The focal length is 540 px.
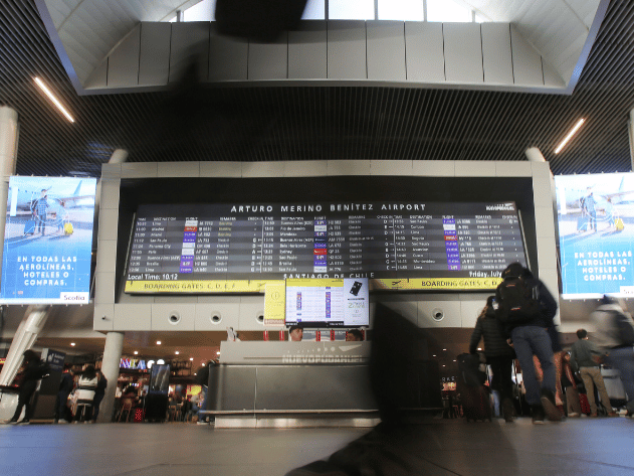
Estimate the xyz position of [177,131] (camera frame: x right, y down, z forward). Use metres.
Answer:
(-0.40, -0.30, 1.56)

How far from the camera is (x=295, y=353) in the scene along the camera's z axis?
6.69m

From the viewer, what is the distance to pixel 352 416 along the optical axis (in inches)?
254

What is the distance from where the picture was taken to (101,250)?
11139mm

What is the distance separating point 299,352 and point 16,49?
6.78 m

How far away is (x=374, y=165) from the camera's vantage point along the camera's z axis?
443 inches

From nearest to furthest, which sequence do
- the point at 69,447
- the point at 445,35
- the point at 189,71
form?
the point at 189,71 < the point at 69,447 < the point at 445,35

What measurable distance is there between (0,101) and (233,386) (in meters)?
7.58

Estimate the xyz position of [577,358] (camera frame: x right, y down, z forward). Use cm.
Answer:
(387, 179, 790)

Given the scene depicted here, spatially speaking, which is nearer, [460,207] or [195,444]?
[195,444]

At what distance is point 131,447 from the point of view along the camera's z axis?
2.87m

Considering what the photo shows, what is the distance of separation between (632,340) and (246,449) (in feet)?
13.2

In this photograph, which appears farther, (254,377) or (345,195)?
(345,195)

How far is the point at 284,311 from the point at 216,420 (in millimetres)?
3601

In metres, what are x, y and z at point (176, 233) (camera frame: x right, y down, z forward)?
(-2.85, -0.08, 11.15)

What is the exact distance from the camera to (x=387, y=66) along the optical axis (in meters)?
9.47

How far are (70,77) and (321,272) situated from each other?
5582mm

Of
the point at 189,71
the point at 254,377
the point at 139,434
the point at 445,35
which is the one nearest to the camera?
the point at 189,71

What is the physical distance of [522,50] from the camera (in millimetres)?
9773

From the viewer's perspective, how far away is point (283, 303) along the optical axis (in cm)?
1020

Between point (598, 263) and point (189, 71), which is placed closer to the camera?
point (189, 71)

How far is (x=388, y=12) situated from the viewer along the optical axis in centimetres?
1039

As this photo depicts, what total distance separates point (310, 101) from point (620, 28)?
17.0 feet
